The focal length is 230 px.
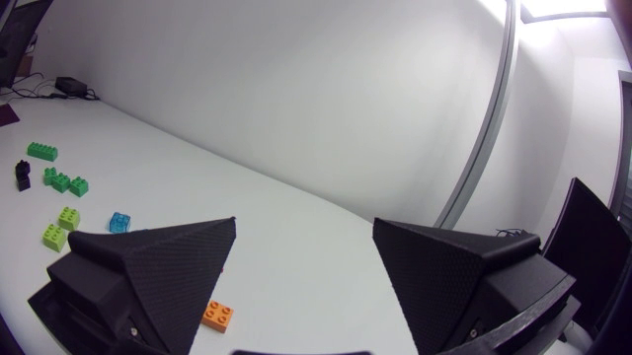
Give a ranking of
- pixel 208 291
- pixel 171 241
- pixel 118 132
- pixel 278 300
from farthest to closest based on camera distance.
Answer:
pixel 118 132 → pixel 278 300 → pixel 208 291 → pixel 171 241

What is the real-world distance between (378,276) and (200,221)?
0.408 metres

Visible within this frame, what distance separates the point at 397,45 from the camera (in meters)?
0.703

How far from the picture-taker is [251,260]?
36.2 centimetres

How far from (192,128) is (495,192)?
56.07 inches

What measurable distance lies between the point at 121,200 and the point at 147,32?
788mm

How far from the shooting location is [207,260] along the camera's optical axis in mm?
84

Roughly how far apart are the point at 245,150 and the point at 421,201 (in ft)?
2.446

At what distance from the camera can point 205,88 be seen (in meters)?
0.732

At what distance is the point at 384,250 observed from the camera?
4.11 inches

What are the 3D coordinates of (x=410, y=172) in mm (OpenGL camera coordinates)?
(410, -23, -833)

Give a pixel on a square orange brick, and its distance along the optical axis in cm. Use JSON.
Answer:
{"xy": [218, 315], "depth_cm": 21.0}

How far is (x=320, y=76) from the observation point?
734 millimetres

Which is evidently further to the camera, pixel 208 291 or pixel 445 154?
pixel 445 154

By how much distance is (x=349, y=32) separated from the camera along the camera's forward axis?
69.0cm

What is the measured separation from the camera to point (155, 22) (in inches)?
24.99

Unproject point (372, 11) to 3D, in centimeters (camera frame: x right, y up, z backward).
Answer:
(24.2, 57.4, -66.4)

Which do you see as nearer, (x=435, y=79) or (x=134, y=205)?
(x=134, y=205)
